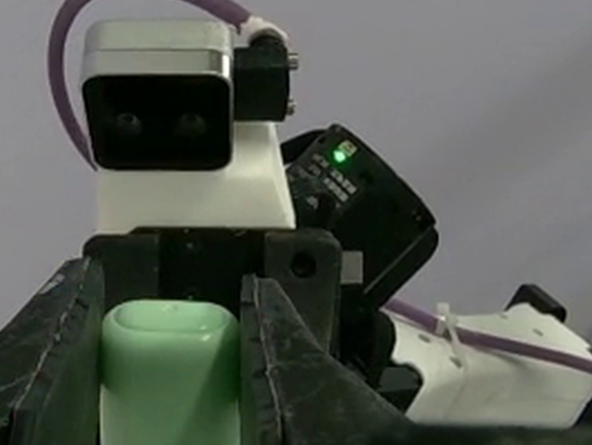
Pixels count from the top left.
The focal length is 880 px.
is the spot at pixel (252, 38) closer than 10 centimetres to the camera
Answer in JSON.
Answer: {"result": false}
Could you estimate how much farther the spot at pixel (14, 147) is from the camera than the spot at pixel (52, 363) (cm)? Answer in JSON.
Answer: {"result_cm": 59.8}
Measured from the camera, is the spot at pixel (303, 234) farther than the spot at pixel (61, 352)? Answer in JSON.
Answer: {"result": true}
